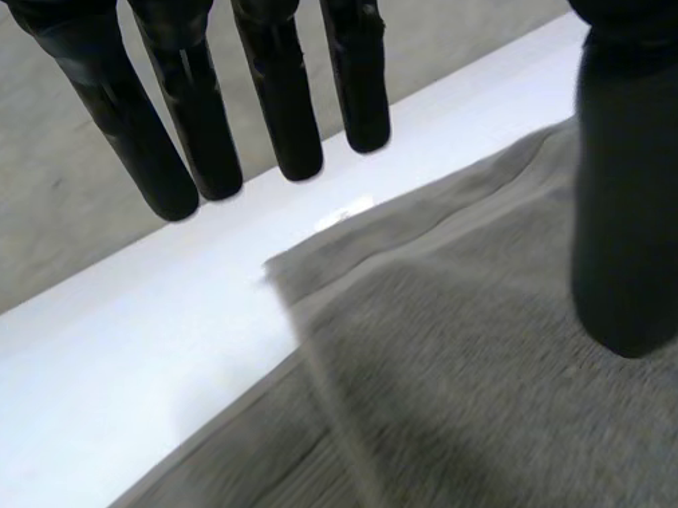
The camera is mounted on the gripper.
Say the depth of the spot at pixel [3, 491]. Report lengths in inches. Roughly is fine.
11
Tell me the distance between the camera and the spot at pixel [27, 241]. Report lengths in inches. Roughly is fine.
24
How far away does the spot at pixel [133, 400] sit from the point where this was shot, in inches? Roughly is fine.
13
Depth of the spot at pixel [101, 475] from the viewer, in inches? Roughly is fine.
11
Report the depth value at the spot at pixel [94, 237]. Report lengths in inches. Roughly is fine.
25
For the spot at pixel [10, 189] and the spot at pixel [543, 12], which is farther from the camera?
spot at pixel [543, 12]
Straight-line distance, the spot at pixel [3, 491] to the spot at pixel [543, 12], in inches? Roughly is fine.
37
